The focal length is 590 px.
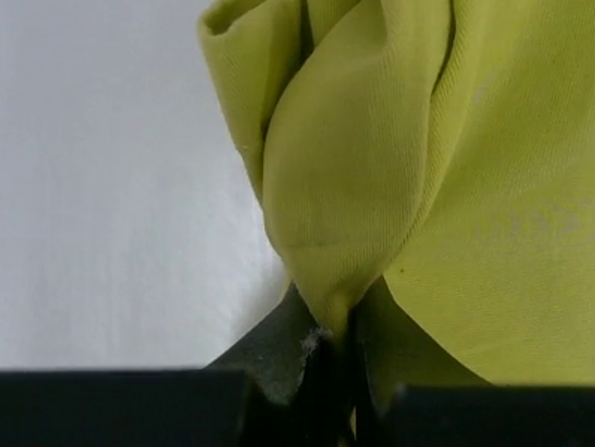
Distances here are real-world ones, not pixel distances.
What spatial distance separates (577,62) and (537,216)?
46 mm

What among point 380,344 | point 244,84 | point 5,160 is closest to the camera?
point 380,344

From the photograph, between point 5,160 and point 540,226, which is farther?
point 5,160

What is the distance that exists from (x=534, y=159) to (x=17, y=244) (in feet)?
0.604

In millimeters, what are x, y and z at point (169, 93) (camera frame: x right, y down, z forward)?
(-44, -45, 206)

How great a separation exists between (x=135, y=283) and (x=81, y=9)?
3.89 inches

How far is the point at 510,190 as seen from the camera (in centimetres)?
16.7

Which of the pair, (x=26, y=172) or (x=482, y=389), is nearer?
(x=482, y=389)

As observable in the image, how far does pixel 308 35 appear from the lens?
0.129m

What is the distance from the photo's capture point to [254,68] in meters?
0.121

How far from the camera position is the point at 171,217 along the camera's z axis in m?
0.217

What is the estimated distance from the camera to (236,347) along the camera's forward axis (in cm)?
9.2

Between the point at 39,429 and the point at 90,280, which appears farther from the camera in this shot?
the point at 90,280

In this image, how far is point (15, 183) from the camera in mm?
219

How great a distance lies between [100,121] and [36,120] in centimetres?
2.3

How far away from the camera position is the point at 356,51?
10.9 centimetres

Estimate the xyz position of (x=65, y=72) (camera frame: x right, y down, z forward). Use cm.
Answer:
(-8.1, -5.3, 20.7)

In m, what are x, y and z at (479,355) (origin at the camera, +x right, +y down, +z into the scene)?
(0.057, 0.041, 0.182)

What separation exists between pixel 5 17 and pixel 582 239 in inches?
8.05

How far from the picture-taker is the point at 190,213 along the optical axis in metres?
0.216

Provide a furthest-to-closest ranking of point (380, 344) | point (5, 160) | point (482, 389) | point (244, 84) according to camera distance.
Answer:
point (5, 160), point (244, 84), point (380, 344), point (482, 389)

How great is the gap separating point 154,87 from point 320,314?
0.132 meters

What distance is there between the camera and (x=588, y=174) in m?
0.166
